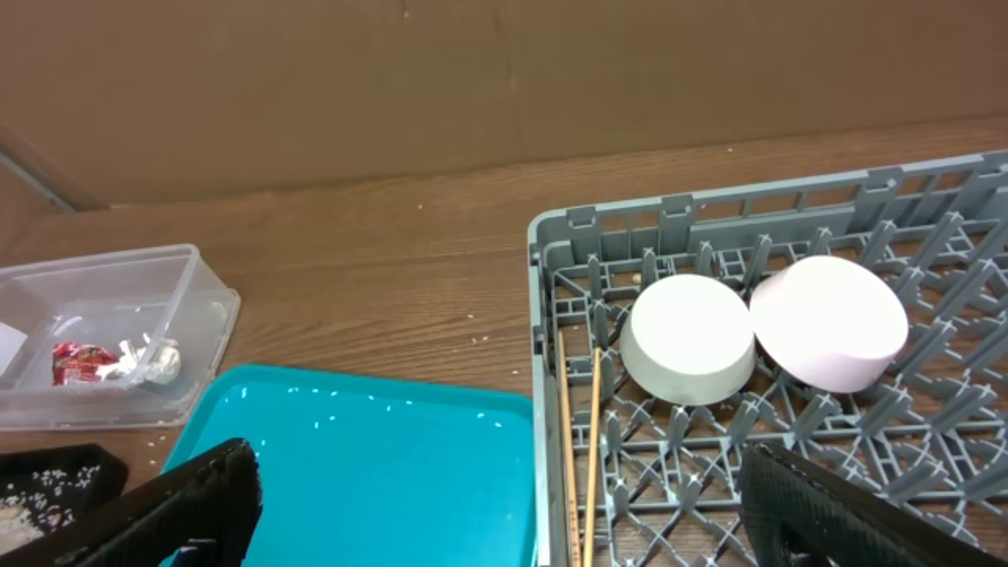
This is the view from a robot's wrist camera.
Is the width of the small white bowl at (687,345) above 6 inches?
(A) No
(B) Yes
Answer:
A
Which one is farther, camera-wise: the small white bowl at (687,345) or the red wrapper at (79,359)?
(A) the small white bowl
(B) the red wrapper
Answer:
B
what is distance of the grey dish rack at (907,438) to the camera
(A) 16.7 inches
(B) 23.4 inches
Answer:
A
